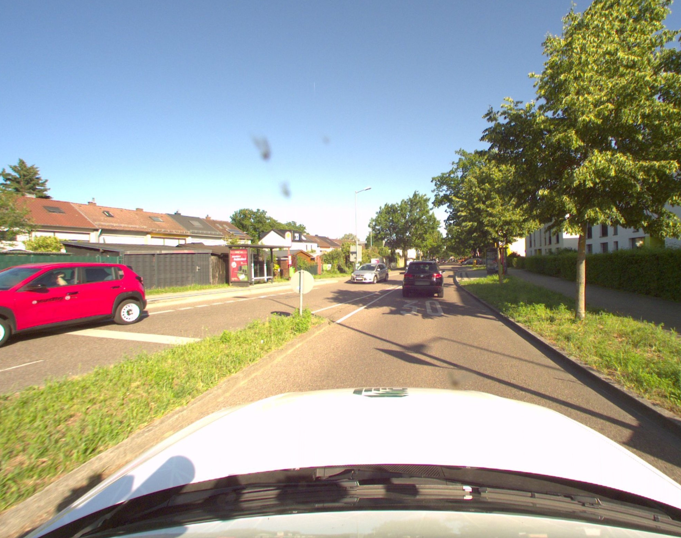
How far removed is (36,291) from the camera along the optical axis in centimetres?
727

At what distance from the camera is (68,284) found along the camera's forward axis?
25.5 feet

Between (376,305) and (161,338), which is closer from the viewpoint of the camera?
(161,338)

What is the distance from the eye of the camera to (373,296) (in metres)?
14.7

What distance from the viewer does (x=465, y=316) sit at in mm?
9052

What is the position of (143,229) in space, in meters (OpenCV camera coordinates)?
(-21.25, -4.31, 39.18)

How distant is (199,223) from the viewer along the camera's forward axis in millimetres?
47854

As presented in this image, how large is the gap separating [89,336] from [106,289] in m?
1.33

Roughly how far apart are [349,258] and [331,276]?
38.9 ft

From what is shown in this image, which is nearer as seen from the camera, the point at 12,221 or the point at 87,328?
the point at 87,328

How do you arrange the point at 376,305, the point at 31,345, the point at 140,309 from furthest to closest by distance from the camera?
the point at 376,305
the point at 140,309
the point at 31,345

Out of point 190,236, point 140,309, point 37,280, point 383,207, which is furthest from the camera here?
point 383,207

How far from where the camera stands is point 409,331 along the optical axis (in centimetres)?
727

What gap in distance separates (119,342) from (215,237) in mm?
42727

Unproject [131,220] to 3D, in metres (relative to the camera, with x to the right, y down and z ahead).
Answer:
(-23.06, -5.48, 40.16)

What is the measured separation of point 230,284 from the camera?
1944cm

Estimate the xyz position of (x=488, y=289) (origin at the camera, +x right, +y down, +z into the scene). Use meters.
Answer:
(6.90, 0.91, 14.75)

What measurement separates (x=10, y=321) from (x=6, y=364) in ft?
5.67

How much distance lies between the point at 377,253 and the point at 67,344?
4234cm

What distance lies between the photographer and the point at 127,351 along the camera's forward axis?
20.3ft

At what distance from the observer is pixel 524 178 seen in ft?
25.1

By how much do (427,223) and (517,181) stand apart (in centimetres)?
5013

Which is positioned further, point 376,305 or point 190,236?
point 190,236
